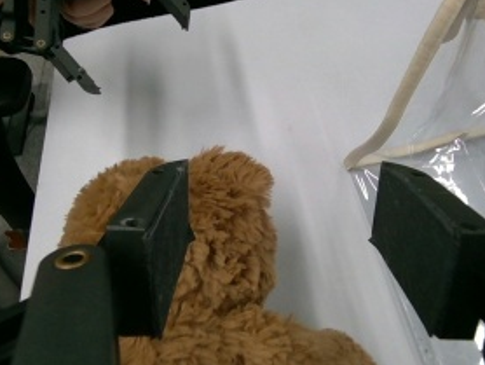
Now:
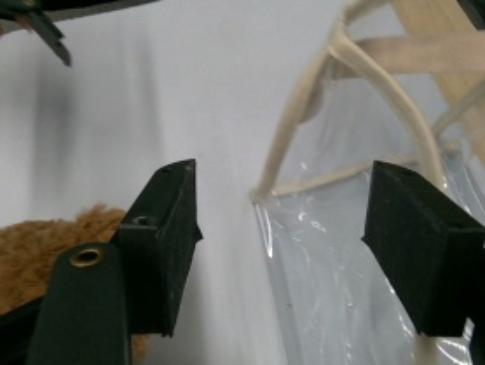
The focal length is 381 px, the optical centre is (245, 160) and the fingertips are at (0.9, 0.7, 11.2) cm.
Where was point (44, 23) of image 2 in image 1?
out of view
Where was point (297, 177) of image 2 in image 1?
[405, 141]
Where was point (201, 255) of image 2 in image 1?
[300, 222]
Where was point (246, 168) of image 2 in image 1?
[337, 140]
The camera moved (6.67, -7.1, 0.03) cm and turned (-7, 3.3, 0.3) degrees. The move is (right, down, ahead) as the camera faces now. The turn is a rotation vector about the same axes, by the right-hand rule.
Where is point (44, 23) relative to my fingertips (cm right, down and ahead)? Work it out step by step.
Same point in image 1: out of view, so can't triangulate
Depth ≈ 27.8 cm
Right of the camera ≈ -14.8 cm
Down from the camera ≈ -10.1 cm
Offset = (right, down, depth) − fingertips = (-14.8, -10.1, 27.8) − (0.9, 0.7, 11.2) = (-15.7, -10.8, 16.6) cm
If I closed now, would that point be between the fingertips? no
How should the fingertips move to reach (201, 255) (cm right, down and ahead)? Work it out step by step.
Same point in image 1: (300, 222)
Lens distortion: small
With the camera's turn undone = (300, 222) rotated by (7, -3.3, -0.3) degrees = (277, 174)
Shift in y = 174 − 255 = -81 px
Pixels from centre = 174 − 160 = 14 px
Depth = (focal length × move down − pixels from centre × move ahead) ÷ shift = (381 × (-7.1) − 14 × 0.03) ÷ (-81) = (-2705.1 − 0.42) ÷ (-81) = -2705.52 ÷ (-81) = 33.4 cm
Right of the camera = (x − centre x) × depth ÷ focal length = (201 − 245) × 33.4 ÷ 381 = -3.9 cm
Down from the camera = (y − centre y) × depth ÷ focal length = (255 − 160) × 33.4 ÷ 381 = 8.3 cm
Offset = (right, down, depth) − fingertips = (-3.9, 8.3, 33.4) − (0.9, 0.7, 11.2) = (-4.8, 7.6, 22.2) cm
If I closed now, would that point be between the fingertips? no
